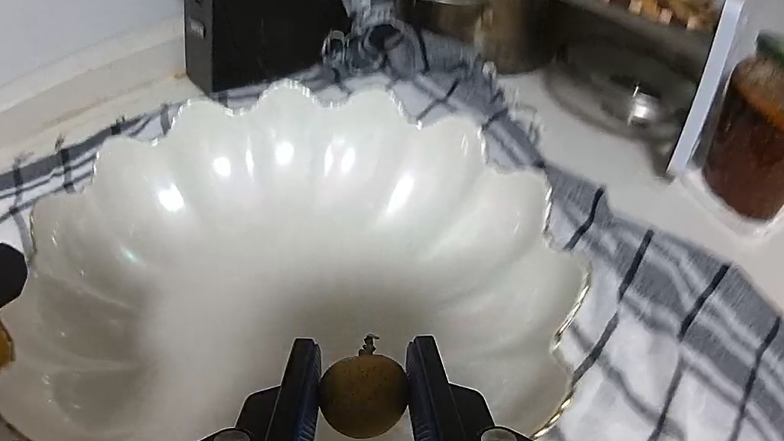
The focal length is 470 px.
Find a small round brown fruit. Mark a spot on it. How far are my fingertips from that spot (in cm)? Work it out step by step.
Where the fingertips would meet: at (365, 357), depth ≈ 12.9 cm
Small round brown fruit: at (363, 400), depth ≈ 10.6 cm
Forward = object depth - fingertip depth = 10.6 - 12.9 = -2.3 cm
Right of the fingertips ≈ -0.1 cm
Down from the fingertips ≈ 0.4 cm
Distance = sqrt(forward^2 + right^2 + down^2) = sqrt((-2.3)^2 + (-0.1)^2 + 0.4^2) = 2.3 cm
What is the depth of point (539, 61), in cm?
46.6
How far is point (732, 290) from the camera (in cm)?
23.8
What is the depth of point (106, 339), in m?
0.228
